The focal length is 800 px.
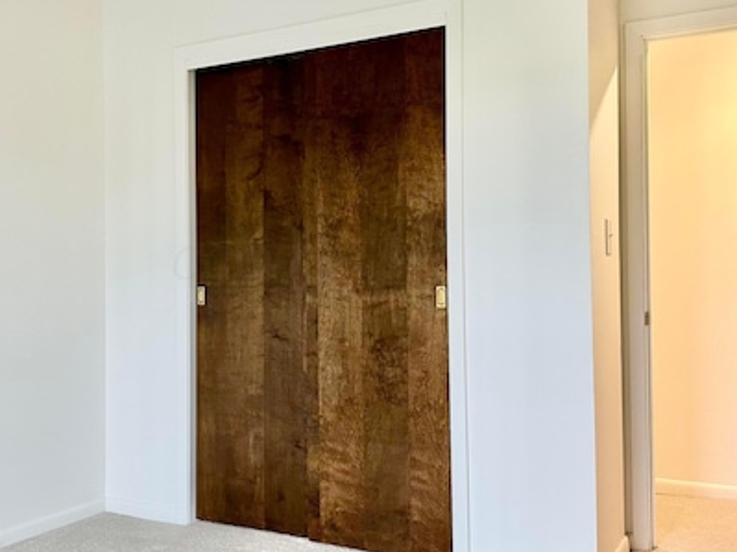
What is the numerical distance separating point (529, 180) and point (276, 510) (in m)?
1.64

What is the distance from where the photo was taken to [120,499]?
3.52 meters

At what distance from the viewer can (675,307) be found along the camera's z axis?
13.8 feet

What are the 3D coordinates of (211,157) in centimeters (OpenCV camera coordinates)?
(-67, -50, 338)

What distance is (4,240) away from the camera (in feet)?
10.0

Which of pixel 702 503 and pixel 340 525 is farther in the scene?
pixel 702 503

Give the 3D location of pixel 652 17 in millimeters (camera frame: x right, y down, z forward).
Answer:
(1093, -1002, 3219)

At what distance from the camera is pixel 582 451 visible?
2.69m

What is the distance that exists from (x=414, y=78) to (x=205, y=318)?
1327 millimetres

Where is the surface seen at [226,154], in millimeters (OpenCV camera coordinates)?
(-600, -515, 3343)

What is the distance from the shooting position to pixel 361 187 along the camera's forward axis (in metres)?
3.04

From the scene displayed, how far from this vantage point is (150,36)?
347cm

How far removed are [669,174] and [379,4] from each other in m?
1.97

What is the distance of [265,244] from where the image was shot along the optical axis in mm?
3267

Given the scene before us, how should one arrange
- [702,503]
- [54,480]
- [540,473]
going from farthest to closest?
[702,503] > [54,480] > [540,473]

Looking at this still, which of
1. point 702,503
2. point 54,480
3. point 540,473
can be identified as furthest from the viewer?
point 702,503

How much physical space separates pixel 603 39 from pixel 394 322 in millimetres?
1252

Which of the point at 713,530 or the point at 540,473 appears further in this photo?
the point at 713,530

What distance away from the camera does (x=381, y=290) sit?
9.88ft

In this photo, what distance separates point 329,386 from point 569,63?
4.73 ft

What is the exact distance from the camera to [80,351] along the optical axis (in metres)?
3.44

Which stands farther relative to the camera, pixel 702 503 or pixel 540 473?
pixel 702 503

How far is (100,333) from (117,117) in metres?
0.98
